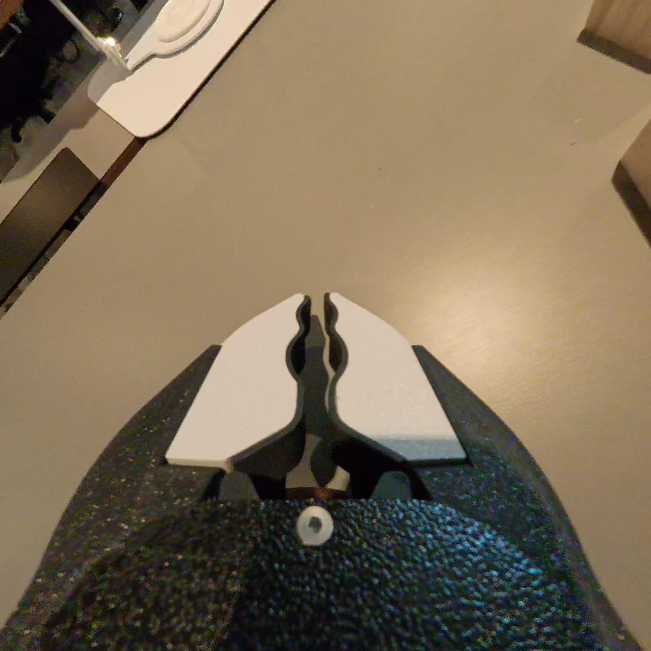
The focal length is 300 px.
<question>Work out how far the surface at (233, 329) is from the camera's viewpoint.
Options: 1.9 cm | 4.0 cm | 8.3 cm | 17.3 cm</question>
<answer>17.3 cm</answer>
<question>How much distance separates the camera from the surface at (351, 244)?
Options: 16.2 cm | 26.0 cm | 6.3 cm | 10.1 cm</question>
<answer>16.2 cm</answer>
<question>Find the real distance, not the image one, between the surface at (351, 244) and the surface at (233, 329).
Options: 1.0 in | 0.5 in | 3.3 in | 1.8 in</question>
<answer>3.3 in</answer>
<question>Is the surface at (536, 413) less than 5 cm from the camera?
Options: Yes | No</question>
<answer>No</answer>
